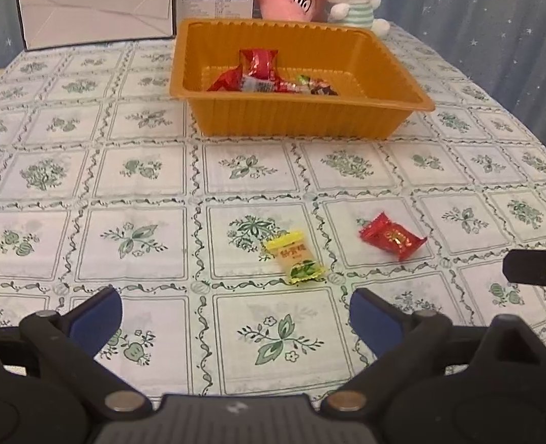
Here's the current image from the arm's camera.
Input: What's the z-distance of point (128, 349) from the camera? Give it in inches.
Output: Roughly 8.6 in from the viewpoint.
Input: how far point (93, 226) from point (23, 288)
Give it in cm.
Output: 7.7 cm or so.
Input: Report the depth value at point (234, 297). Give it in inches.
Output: Somewhere near 10.1 in.
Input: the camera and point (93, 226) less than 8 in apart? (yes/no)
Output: no
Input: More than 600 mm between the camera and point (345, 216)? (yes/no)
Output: no
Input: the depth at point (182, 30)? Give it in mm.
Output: It's 413 mm away.
